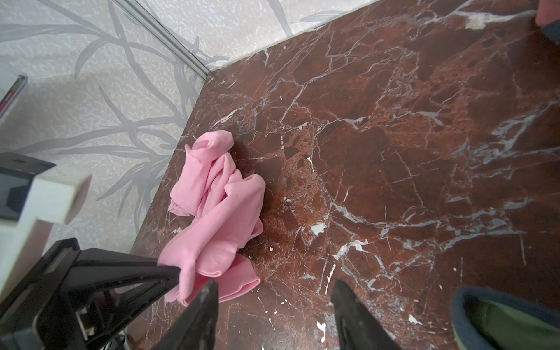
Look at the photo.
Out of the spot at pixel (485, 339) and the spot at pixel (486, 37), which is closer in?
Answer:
The spot at pixel (485, 339)
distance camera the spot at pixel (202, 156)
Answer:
Approx. 34.9 centimeters
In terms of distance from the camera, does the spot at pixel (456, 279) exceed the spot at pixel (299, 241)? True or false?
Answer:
False
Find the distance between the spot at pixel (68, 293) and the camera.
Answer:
Approx. 13.7 centimeters
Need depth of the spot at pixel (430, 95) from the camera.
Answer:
Approx. 23.1 centimeters
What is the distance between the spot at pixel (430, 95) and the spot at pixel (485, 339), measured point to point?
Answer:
Approx. 22.0 centimeters
